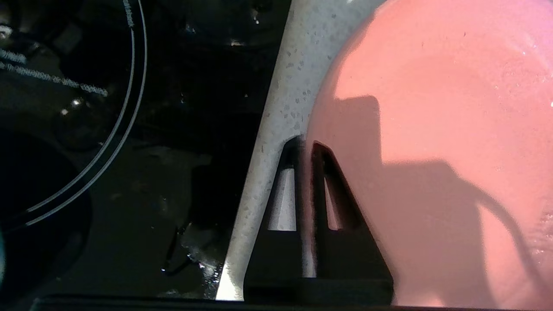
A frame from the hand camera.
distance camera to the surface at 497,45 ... 15.0 cm
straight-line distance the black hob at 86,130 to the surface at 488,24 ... 21.3 cm
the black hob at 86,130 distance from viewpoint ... 13.9 cm
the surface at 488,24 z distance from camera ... 14.8 cm
